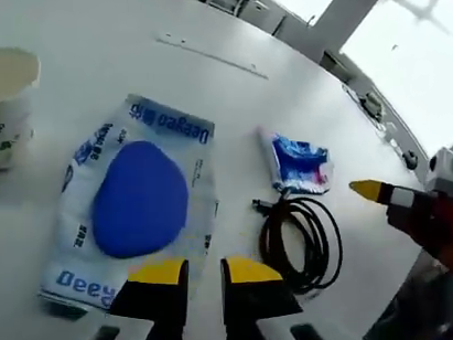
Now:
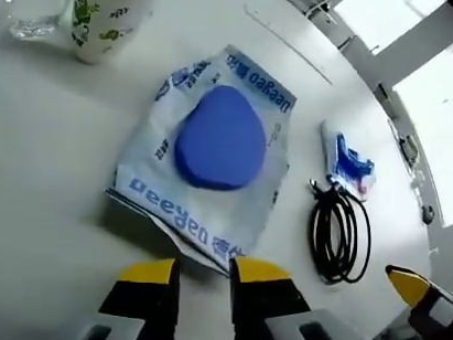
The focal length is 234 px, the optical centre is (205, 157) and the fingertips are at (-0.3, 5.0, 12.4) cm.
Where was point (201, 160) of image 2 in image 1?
[118, 234]
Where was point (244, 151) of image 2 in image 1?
[163, 206]
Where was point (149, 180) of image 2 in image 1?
[75, 269]
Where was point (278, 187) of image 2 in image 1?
[209, 229]
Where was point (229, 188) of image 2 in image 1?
[156, 248]
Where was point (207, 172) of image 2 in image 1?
[128, 243]
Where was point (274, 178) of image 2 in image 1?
[204, 221]
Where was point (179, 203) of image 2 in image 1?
[105, 282]
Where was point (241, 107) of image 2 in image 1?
[153, 158]
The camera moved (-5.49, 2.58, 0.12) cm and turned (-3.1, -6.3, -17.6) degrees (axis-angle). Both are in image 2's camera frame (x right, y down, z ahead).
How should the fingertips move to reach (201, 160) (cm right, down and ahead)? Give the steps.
In image 1: (118, 234)
Lens distortion: too large to triangulate
Estimated depth: about 16.1 cm
Right of the camera = (x - centre x) * depth / focal length = (201 - 205) * 16.1 / 234 = -0.3 cm
Down from the camera = (y - centre y) * depth / focal length = (160 - 157) * 16.1 / 234 = 0.2 cm
Offset = (right, down, depth) - fingertips = (-0.3, 0.2, 16.1) - (-0.3, 5.0, 12.4) = (0.0, -4.8, 3.7) cm
Would closing now pinch that exact spot? no
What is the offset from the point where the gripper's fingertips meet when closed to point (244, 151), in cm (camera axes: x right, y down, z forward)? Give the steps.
In image 1: (163, 206)
Lens distortion: small
Without the rotation = (163, 206) rotated by (3.1, 6.3, 17.6) degrees = (178, 182)
Disparity in x = 178 - 244 = -66 px
Pixels from centre = 178 - 205 = -27 px
Depth = (focal length * move right - pixels from centre * move ahead) / disparity = (234 * (-5.49) - (-27) * 0.12) / (-66) = (-1284.66 - (-3.24)) / (-66) = -1281.42 / (-66) = 19.4 cm
Right of the camera = (x - centre x) * depth / focal length = (244 - 205) * 19.4 / 234 = 3.2 cm
Down from the camera = (y - centre y) * depth / focal length = (151 - 157) * 19.4 / 234 = -0.5 cm
Offset = (right, down, depth) - fingertips = (3.2, -0.5, 19.4) - (-0.3, 5.0, 12.4) = (3.5, -5.5, 7.0) cm
Would closing now pinch that exact spot? no
